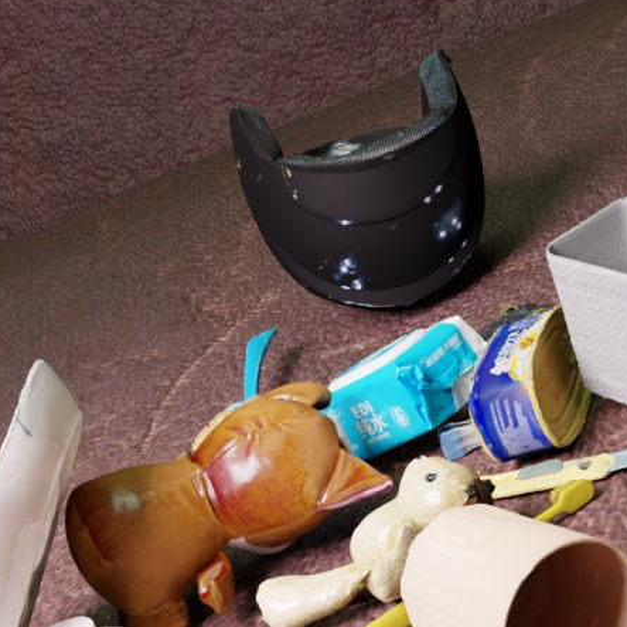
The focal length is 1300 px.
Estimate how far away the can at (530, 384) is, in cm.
89.1
